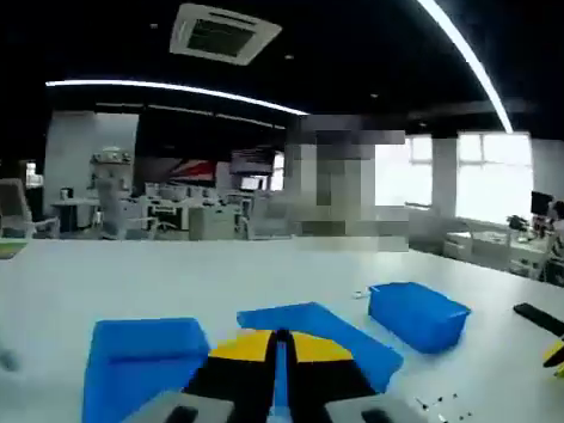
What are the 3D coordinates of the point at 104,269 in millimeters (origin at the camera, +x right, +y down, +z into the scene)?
(-428, 137, 485)

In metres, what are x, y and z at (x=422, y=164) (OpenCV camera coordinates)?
(2.934, -1.000, 4.607)

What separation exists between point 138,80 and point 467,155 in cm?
569.2

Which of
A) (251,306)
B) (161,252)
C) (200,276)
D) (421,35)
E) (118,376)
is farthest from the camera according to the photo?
(421,35)

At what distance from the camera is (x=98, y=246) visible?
0.662 m

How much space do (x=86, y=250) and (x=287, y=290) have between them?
61.9cm

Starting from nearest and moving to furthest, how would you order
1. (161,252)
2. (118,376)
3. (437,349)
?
(118,376), (437,349), (161,252)

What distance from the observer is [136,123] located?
331.6 cm

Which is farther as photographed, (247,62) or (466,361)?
(247,62)

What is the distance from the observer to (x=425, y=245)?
1.949 metres

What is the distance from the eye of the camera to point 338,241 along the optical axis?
3.883 ft

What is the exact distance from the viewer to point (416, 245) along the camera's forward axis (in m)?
1.952

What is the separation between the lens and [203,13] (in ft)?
5.192

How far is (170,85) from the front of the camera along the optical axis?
9.942 feet

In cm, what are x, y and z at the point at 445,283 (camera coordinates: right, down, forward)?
(48.0, 20.6, 60.2)

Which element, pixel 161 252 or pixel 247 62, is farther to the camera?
pixel 247 62

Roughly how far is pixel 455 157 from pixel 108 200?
5430 millimetres

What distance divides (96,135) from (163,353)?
4.034 meters

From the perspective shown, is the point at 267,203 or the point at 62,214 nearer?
the point at 267,203

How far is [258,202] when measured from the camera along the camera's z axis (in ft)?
8.231

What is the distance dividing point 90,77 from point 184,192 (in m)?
2.992

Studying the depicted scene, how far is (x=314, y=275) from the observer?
647 millimetres

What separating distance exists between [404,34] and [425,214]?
6.103 feet
